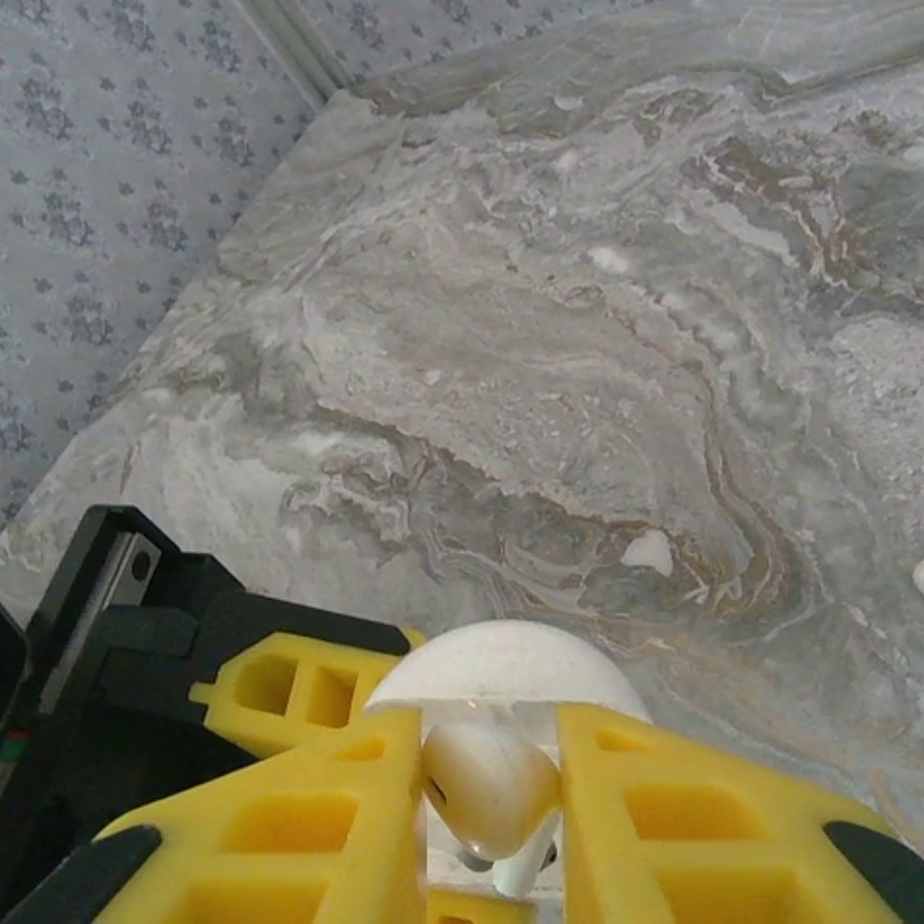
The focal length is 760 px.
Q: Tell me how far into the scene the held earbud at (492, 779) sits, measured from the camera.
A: 3.4 inches
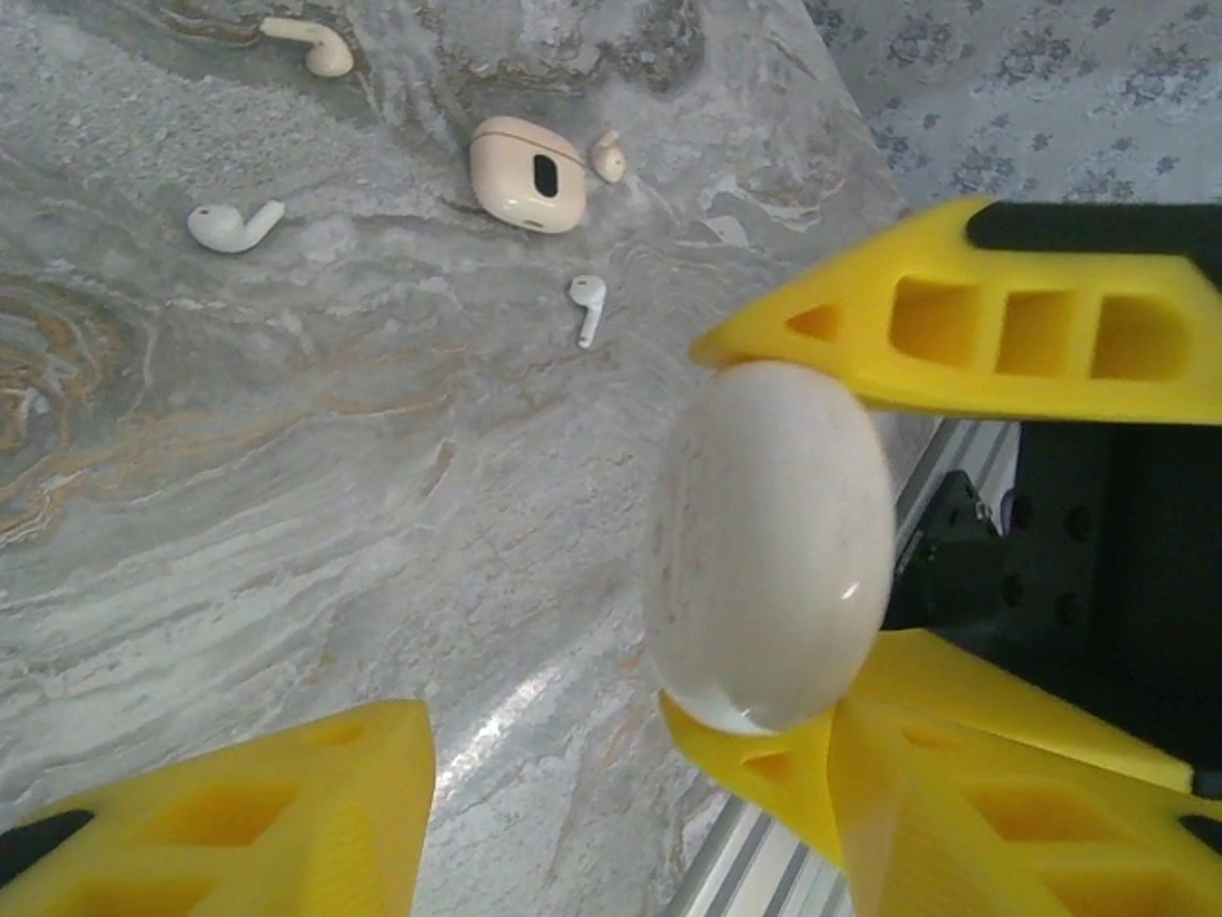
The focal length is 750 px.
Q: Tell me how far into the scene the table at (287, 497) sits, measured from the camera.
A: 9.5 inches
